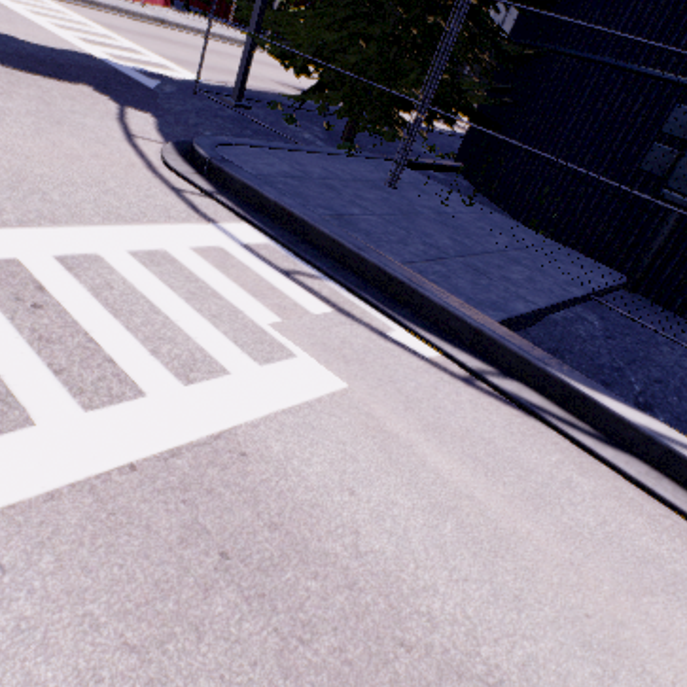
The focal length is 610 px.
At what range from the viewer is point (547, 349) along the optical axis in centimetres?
700

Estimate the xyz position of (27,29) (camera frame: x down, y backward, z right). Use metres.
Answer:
(-7.21, -13.18, -7.26)

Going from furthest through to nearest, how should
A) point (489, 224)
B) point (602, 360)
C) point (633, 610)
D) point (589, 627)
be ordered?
point (489, 224) → point (602, 360) → point (633, 610) → point (589, 627)

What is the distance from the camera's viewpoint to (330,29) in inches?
432

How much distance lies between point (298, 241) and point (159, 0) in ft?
97.9

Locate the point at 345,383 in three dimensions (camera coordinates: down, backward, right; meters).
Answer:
(0.30, -4.68, 0.00)

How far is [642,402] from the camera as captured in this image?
21.6 feet

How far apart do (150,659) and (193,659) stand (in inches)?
6.8

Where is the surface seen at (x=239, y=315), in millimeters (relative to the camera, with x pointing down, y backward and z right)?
(-242, -5015, -888)

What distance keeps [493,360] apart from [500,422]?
3.23 feet

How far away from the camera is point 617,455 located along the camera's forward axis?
5085 millimetres

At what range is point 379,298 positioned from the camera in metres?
6.23

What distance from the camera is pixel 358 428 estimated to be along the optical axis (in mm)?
4213

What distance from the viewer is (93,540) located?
2680 millimetres

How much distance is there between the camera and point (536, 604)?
3393 mm

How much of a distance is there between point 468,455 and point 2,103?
25.1 ft

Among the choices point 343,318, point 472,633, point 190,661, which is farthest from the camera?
point 343,318

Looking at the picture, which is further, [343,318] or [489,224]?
[489,224]

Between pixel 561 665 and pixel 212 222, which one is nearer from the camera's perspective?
pixel 561 665

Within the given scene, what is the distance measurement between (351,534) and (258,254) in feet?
12.1

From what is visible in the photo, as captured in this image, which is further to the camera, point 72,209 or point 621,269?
point 621,269

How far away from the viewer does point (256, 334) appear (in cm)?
484

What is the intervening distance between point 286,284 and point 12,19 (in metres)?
12.8
